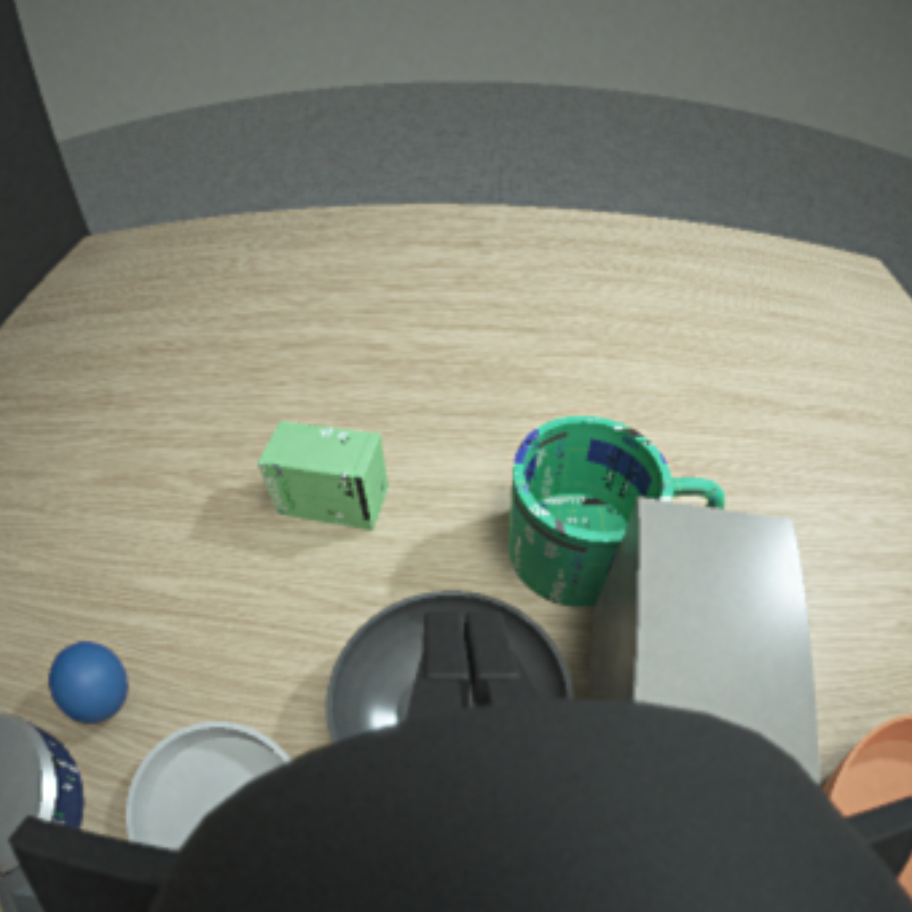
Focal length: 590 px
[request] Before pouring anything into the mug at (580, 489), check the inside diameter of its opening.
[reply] Approx. 2.7 inches
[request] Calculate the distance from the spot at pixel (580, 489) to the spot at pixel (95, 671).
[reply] Approx. 10.8 inches
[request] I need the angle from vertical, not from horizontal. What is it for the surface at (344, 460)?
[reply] Approx. 89°
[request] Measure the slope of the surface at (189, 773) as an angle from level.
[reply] Approx. 0°
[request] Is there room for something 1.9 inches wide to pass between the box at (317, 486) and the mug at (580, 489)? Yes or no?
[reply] Yes
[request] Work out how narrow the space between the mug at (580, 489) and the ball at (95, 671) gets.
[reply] Approx. 8.2 inches
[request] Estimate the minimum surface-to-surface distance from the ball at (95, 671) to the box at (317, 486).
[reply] Approx. 4.9 inches
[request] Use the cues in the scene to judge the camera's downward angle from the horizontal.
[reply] Approx. 48°
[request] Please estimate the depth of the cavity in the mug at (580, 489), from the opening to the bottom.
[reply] Approx. 2.2 inches
